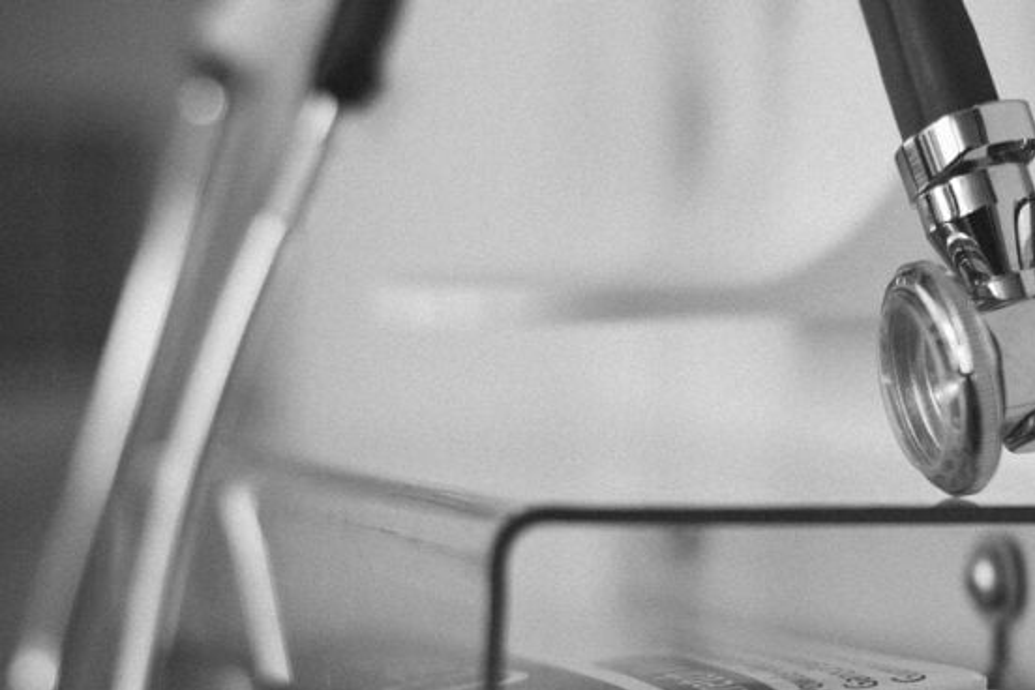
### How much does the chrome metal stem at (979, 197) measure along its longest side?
2.4 cm.

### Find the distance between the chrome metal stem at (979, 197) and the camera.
27.8 cm.

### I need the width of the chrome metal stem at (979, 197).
1.4 cm.

